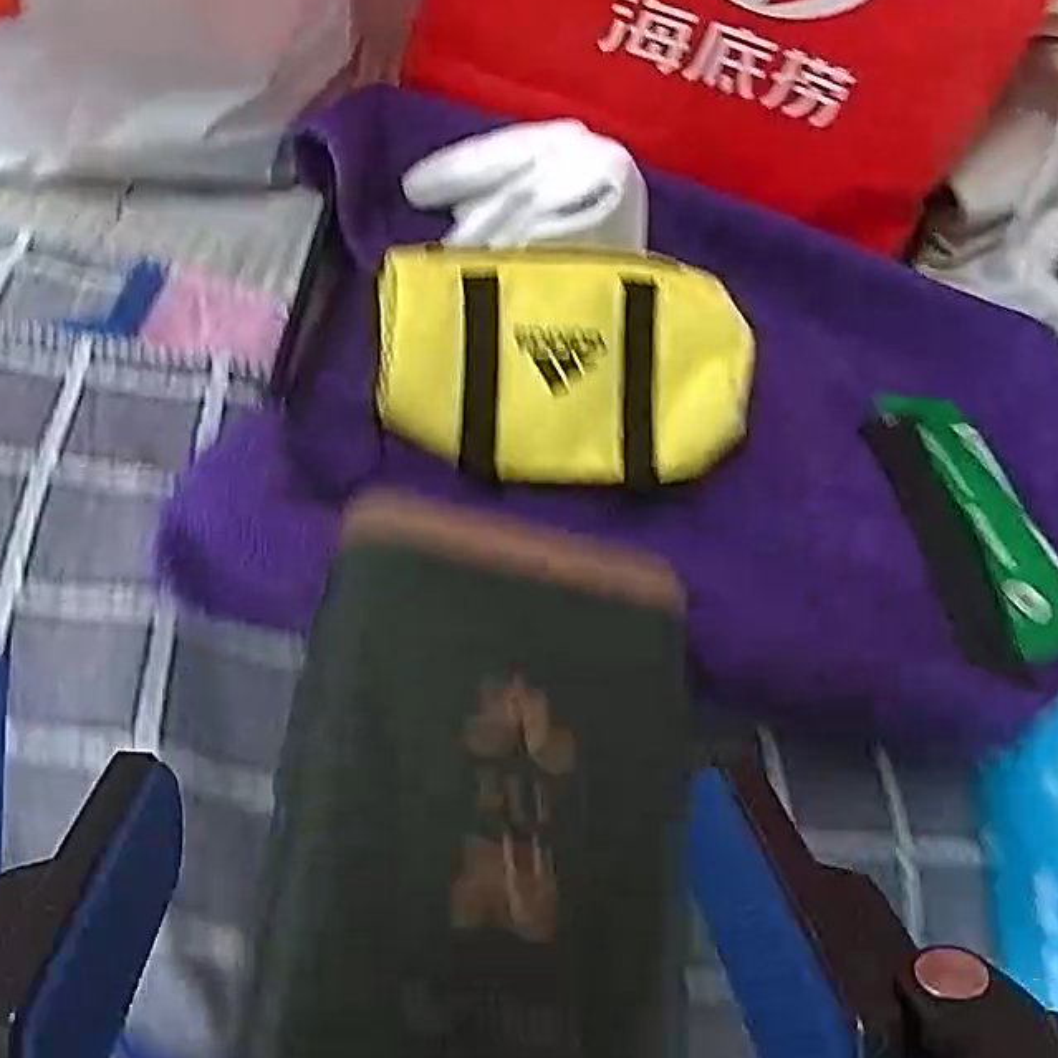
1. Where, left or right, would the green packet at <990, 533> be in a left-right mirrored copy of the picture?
left
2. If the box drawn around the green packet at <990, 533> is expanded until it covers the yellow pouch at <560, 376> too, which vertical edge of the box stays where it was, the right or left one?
right
